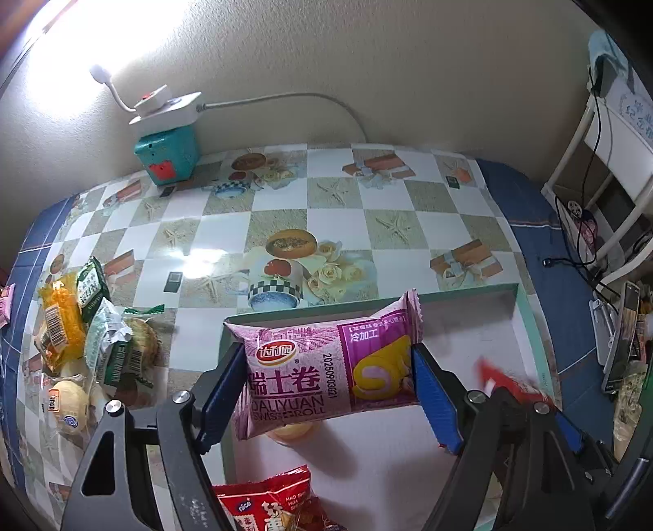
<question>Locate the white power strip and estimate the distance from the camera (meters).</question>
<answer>(174, 112), 0.22 meters</answer>
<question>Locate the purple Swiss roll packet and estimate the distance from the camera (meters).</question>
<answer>(327, 376), 0.10 meters</answer>
